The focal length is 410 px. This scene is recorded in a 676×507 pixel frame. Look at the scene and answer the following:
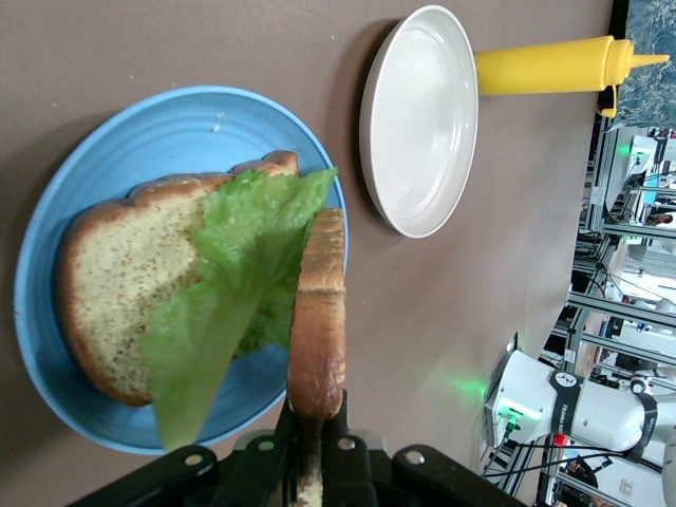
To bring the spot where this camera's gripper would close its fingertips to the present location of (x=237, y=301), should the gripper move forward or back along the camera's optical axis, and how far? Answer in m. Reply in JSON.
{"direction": "forward", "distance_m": 0.045}

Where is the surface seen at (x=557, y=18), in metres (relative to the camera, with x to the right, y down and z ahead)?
(0.372, -0.413, 0.700)

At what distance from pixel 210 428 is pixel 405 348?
28.3 cm

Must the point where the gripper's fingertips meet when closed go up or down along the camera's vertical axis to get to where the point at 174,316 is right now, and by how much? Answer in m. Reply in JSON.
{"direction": "up", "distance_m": 0.035}

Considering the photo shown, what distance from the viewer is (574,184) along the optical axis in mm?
1137

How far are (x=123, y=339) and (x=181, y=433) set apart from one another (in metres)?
0.05

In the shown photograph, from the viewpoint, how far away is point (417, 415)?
55.9cm

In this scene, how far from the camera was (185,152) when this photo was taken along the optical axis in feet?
0.72

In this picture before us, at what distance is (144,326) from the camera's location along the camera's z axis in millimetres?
197

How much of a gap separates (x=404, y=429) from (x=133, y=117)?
485mm

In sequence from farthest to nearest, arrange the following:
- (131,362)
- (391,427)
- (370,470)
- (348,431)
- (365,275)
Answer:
(391,427) → (365,275) → (131,362) → (348,431) → (370,470)

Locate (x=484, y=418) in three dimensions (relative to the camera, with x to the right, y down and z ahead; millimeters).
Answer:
(300, 338, 856)

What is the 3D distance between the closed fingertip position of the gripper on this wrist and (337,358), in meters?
0.05

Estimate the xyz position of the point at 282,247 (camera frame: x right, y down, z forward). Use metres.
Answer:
(-0.033, -0.006, 0.228)

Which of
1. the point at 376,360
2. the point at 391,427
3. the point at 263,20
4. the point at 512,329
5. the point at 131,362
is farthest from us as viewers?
the point at 512,329

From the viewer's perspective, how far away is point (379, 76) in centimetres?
30.3

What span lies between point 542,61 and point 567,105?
583mm

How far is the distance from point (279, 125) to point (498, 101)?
423 millimetres

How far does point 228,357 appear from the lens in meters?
0.20

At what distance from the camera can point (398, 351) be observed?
47.3 centimetres

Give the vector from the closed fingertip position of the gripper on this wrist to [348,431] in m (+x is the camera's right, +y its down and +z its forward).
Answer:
(0.012, -0.007, -0.035)

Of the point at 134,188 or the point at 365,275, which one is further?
the point at 365,275

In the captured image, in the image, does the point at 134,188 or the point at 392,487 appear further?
the point at 134,188

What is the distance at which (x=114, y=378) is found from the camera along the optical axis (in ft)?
0.63

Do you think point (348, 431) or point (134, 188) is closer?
point (348, 431)

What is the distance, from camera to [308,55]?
28.0 centimetres

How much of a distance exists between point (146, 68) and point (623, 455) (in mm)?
994
